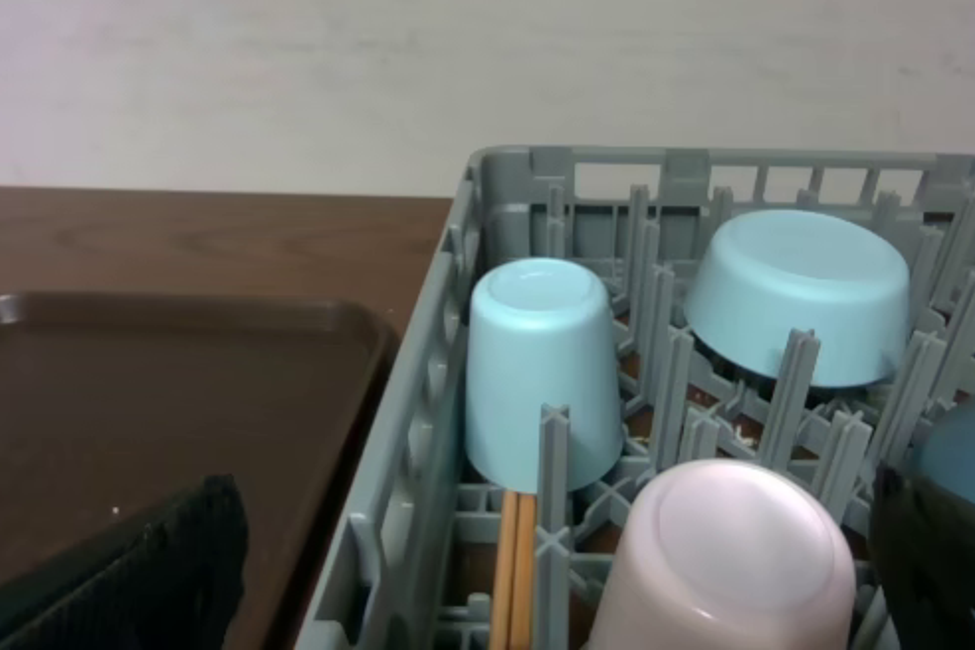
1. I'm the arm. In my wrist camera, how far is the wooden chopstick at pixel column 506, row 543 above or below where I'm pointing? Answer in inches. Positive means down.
5.2
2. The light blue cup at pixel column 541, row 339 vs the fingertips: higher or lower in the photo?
higher
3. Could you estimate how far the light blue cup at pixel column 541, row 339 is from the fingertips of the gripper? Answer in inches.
6.1
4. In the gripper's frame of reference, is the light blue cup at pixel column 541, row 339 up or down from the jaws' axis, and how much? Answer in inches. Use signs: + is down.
2.0
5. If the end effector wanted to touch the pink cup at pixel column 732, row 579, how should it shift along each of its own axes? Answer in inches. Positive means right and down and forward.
(1.7, 2.1, 1.4)
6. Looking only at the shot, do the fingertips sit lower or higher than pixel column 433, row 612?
higher
